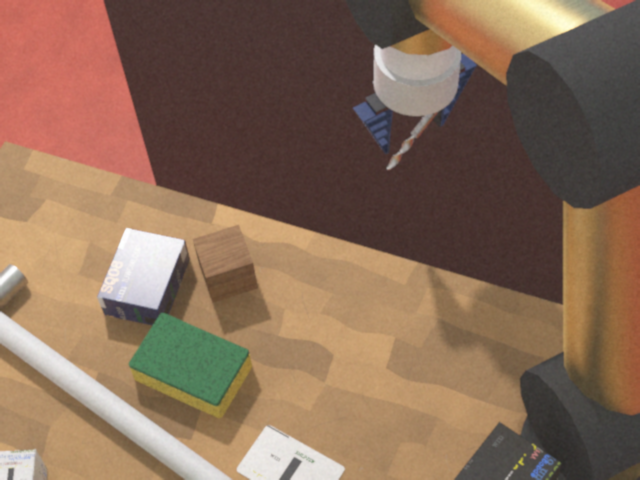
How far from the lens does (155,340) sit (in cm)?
120.9

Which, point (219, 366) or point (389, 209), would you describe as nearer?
point (219, 366)

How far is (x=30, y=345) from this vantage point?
122.3cm

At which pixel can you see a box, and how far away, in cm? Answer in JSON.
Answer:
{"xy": [143, 277], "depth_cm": 124.4}

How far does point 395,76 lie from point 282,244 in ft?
0.853

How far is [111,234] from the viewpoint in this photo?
4.328 ft

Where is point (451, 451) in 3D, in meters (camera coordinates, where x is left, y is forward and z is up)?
(-0.121, 1.165, -0.194)

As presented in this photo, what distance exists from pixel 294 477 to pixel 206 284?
22.3 cm

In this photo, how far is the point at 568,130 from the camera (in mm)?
764

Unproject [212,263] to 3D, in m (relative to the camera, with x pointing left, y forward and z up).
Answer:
(0.105, 1.235, -0.023)

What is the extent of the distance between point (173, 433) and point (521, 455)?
364 mm

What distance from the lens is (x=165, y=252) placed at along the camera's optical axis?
1259mm

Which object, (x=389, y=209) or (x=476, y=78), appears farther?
(x=389, y=209)

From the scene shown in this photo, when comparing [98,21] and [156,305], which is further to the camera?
[98,21]

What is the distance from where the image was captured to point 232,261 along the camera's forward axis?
4.051 feet

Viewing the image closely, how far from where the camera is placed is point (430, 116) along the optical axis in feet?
4.003

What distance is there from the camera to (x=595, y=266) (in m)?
0.870

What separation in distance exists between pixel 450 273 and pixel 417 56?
0.272 meters
